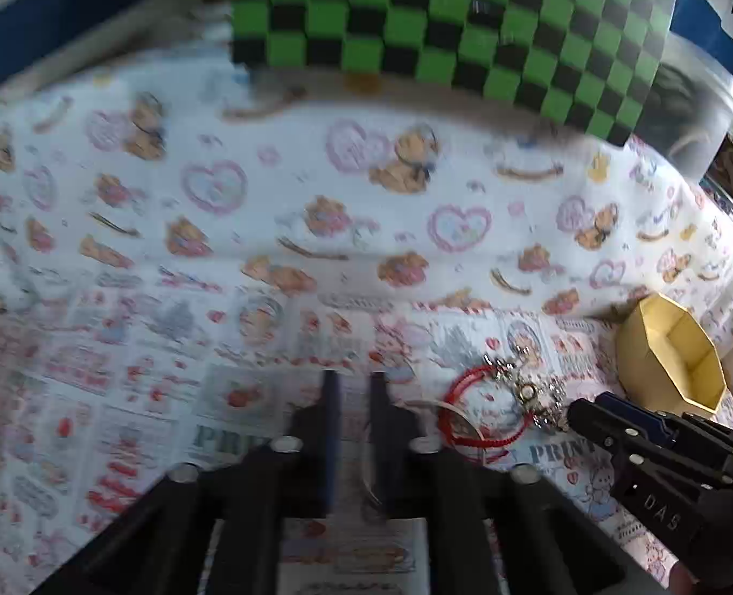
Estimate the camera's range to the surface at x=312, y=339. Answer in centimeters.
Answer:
Approximately 18.3 cm
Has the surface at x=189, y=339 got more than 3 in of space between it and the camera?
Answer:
Yes
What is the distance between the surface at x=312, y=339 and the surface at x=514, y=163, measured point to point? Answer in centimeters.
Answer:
Approximately 14.3 cm
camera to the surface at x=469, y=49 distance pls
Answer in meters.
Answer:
Approximately 0.088 m
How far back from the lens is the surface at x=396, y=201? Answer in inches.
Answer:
Approximately 6.3 in
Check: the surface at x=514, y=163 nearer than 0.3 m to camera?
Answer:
Yes
